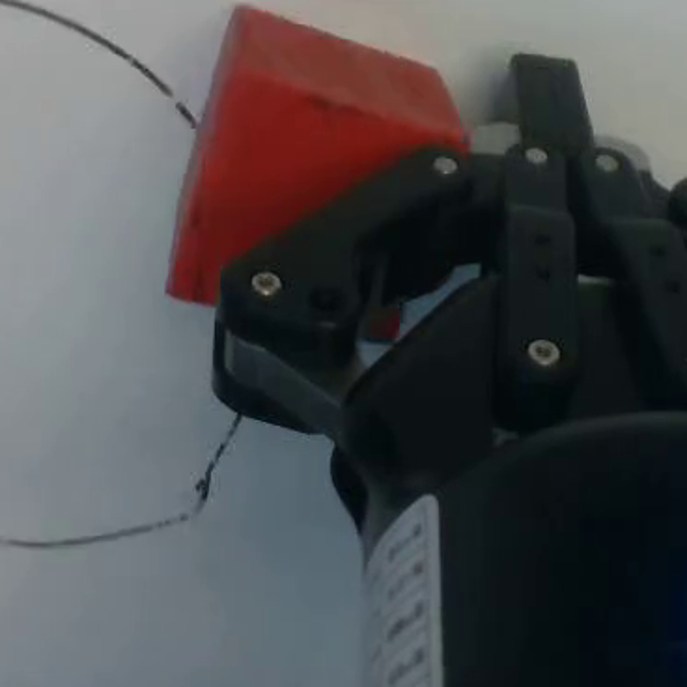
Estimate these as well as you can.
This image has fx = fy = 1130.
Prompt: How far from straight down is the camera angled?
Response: around 32°

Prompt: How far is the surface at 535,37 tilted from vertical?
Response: around 90°

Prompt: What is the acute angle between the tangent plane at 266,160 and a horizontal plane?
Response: around 2°

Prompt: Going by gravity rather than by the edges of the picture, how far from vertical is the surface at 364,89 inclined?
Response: around 0°

